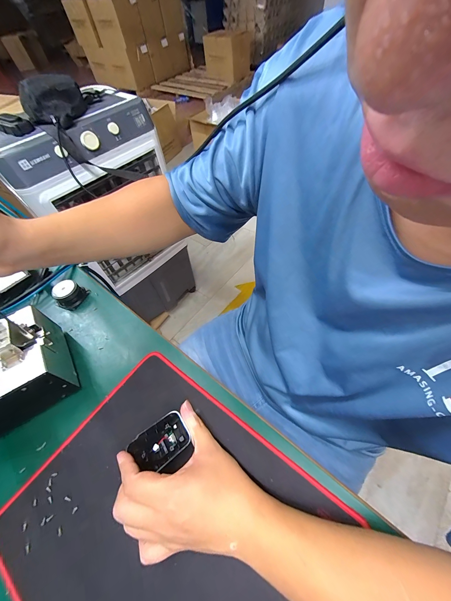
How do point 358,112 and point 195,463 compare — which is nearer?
point 358,112

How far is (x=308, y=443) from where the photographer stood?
0.409m

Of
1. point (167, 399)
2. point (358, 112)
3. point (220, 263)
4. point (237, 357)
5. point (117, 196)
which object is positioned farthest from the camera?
point (220, 263)

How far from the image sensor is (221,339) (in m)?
0.542

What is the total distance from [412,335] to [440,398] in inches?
2.20

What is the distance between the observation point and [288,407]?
1.302 ft

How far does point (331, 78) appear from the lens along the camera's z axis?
0.198 meters

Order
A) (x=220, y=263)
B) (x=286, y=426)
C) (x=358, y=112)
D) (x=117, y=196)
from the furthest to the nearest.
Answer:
(x=220, y=263)
(x=286, y=426)
(x=117, y=196)
(x=358, y=112)

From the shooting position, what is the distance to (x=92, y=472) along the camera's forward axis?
0.296m

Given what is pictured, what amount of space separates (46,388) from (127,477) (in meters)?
0.162

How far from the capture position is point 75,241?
0.888ft

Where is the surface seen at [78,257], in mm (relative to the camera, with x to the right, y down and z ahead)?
(-180, -53, 288)

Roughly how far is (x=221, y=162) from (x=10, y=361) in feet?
1.192

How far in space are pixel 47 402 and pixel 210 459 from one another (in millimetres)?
243

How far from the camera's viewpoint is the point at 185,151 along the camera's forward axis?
7.518ft

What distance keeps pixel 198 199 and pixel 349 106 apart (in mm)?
200

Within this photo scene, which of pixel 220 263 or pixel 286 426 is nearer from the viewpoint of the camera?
pixel 286 426

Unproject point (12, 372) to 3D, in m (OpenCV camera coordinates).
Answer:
(-0.260, 0.087, 0.287)

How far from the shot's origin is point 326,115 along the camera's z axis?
0.209m

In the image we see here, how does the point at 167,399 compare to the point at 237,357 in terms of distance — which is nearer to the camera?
the point at 167,399

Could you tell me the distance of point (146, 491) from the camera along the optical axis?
0.722 ft

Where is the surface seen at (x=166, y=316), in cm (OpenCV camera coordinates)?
(-31.0, 8.4, 123.6)

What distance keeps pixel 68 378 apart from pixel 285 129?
16.74 inches
